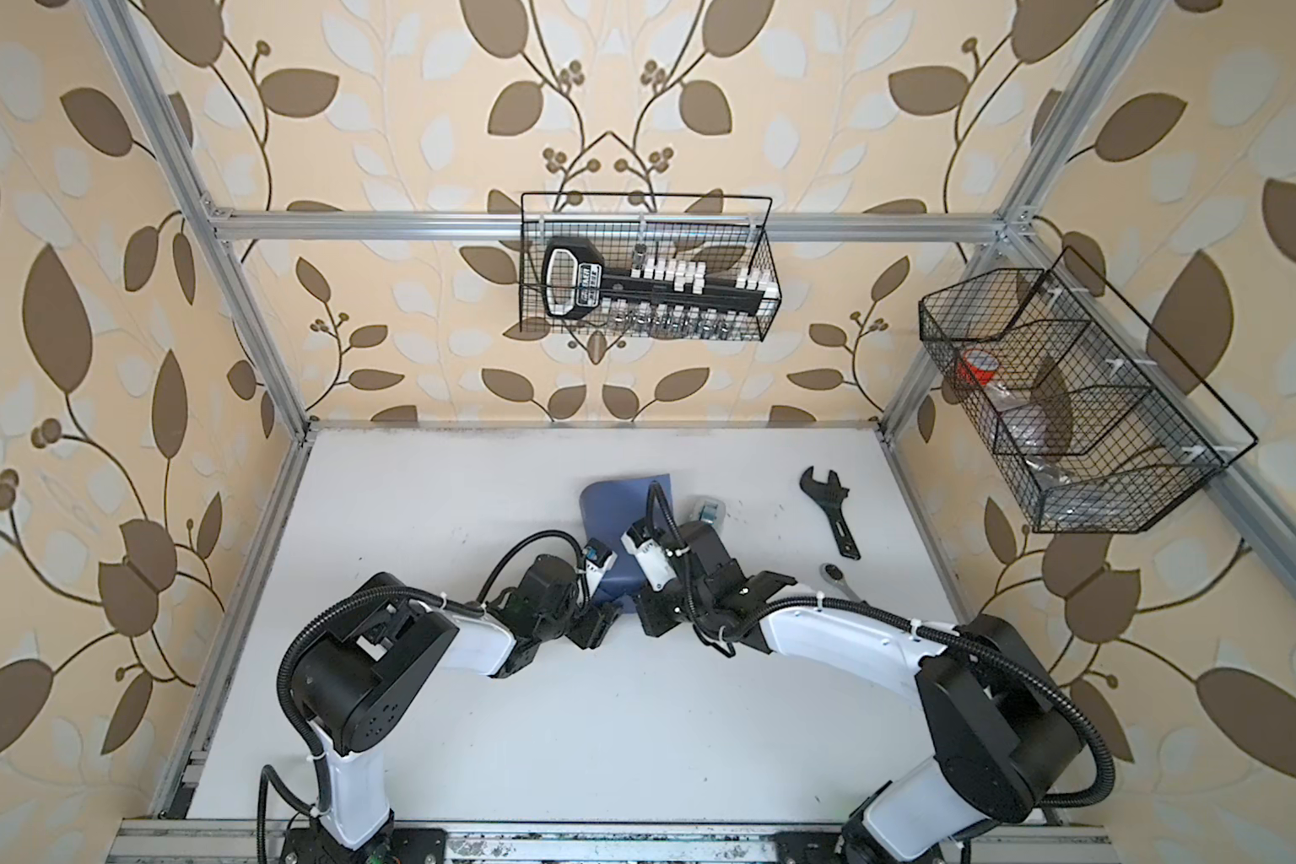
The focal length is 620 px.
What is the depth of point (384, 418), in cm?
125.4
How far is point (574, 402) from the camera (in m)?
1.222
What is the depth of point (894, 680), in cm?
51.3
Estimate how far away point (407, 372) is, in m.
1.167
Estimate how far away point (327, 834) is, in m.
0.644
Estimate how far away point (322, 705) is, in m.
0.499
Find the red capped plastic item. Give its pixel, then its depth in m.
(976, 361), 0.895 m
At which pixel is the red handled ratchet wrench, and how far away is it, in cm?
(828, 570), 100.3 cm
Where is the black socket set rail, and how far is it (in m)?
(577, 280), 0.851 m
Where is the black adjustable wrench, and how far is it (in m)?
(830, 494), 1.107 m
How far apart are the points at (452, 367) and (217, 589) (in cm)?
54.7
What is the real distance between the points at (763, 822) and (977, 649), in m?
0.447
